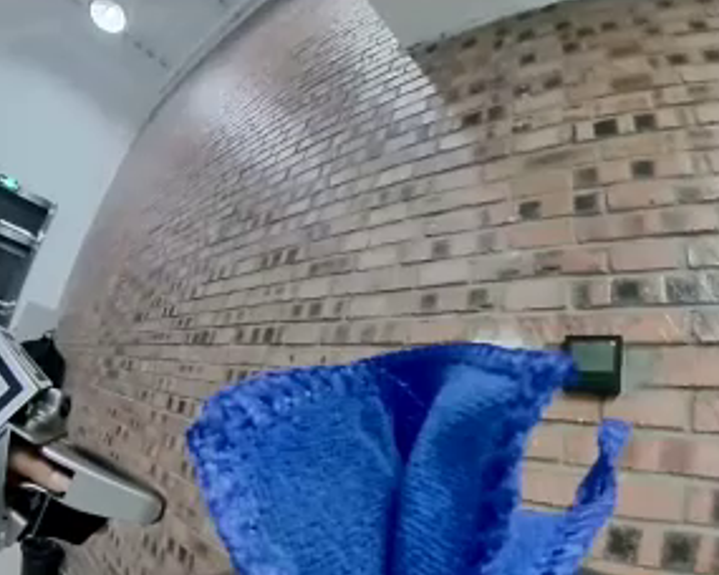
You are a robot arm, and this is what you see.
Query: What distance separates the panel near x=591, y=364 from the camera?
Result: 483 mm
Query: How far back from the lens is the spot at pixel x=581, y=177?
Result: 635 mm
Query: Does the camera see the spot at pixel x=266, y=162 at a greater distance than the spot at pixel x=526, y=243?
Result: yep
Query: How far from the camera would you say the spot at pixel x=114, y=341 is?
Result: 1935 mm
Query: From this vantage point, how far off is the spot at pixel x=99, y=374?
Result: 1964 mm
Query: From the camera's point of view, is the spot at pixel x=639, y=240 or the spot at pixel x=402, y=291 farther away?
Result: the spot at pixel x=402, y=291
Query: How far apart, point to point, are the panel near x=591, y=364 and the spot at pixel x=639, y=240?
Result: 227 mm
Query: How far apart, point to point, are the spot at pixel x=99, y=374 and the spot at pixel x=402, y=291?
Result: 2018 mm
